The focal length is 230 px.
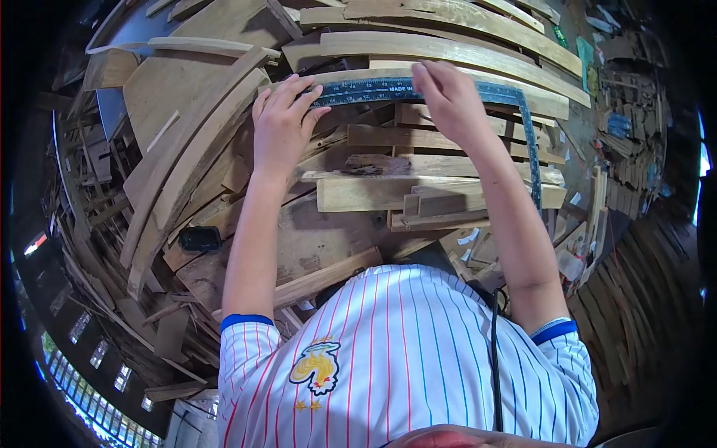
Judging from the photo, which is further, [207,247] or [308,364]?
[207,247]

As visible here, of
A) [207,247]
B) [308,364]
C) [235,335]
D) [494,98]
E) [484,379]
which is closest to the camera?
[484,379]

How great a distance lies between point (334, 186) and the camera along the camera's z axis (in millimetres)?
353

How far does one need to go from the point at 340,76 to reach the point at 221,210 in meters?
0.352

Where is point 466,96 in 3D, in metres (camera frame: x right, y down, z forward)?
(0.113, -0.147, 0.210)

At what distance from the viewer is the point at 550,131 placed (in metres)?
1.250

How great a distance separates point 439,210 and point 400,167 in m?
0.097

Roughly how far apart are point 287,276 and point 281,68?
0.438 m

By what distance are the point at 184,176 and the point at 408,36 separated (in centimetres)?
47.1

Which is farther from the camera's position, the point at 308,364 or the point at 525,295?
the point at 525,295

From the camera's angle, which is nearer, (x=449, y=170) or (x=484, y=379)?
(x=484, y=379)

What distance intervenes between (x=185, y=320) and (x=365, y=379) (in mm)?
1898

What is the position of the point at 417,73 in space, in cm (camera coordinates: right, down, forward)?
(6.5, -19.0, 23.3)

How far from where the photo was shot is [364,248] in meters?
0.489

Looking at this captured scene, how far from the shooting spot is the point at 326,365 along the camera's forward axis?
0.201 metres

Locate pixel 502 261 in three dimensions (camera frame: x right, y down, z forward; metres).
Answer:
(0.206, 0.050, 0.300)

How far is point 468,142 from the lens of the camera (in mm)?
236

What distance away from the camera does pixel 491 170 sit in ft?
0.785

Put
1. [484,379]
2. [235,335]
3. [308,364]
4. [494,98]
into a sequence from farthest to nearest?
[494,98] → [235,335] → [308,364] → [484,379]

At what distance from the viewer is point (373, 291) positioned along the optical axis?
33.7cm

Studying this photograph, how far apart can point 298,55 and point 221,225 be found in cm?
37.6

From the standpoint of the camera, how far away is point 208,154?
0.330 metres

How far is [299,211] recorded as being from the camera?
1.428 ft
